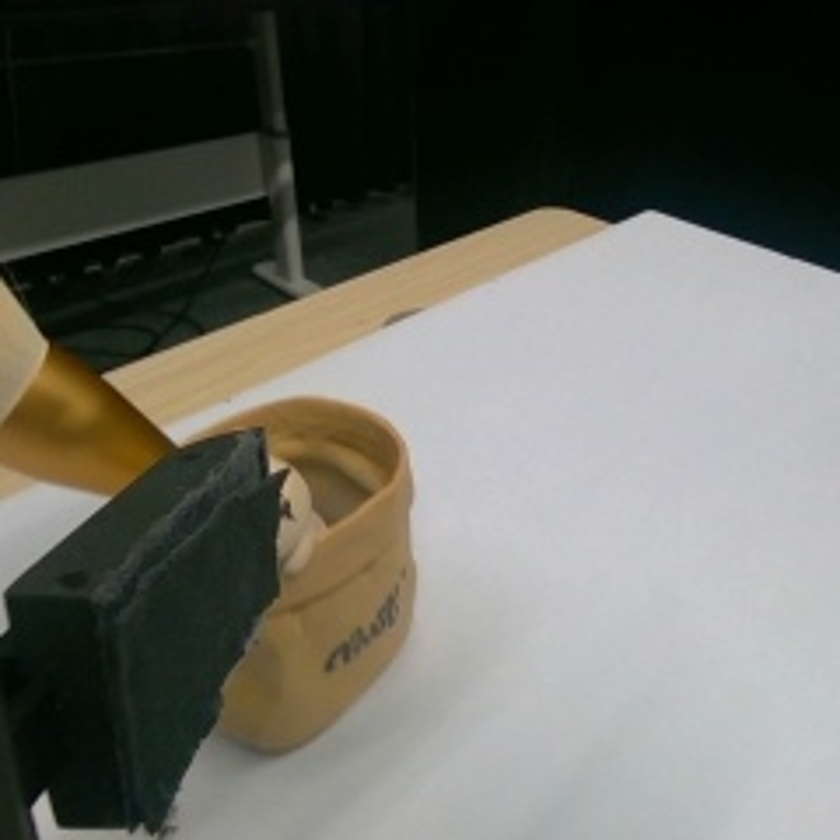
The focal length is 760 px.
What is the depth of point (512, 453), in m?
0.359
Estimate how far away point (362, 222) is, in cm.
237.7
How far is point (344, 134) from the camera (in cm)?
220.4
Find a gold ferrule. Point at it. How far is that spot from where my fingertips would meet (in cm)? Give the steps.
Where the fingertips would meet: at (582, 470), depth: about 11.4 cm
Gold ferrule: at (78, 439), depth: about 17.9 cm
Ahead = object depth - fingertip depth = 17.9 - 11.4 = 6.5 cm
Right of the fingertips: about -11.3 cm
Down from the fingertips: about -0.3 cm
Straight-line distance = sqrt(ahead^2 + right^2 + down^2) = sqrt(6.5^2 + (-11.3)^2 + (-0.3)^2) = 13.0 cm
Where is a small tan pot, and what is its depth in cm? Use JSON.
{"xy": [334, 624], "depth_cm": 21.6}
